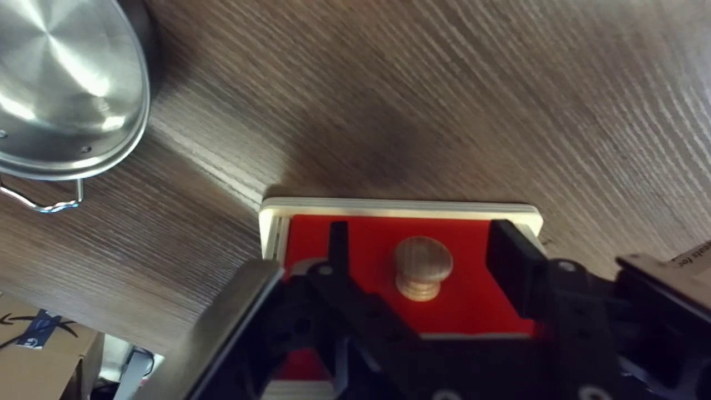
> What's the range from the camera to the spot at pixel (384, 329), in centimetres?
8.8
> Of the spot at pixel (612, 289) and the round wooden knob seen at (423, 264), which is a longer way from the camera?
round wooden knob seen at (423, 264)
> Camera-to-spot at pixel (507, 274) range, in centimetres?
15.0
> How far does the camera sit from the spot at pixel (81, 73), in centimetres?
17.7
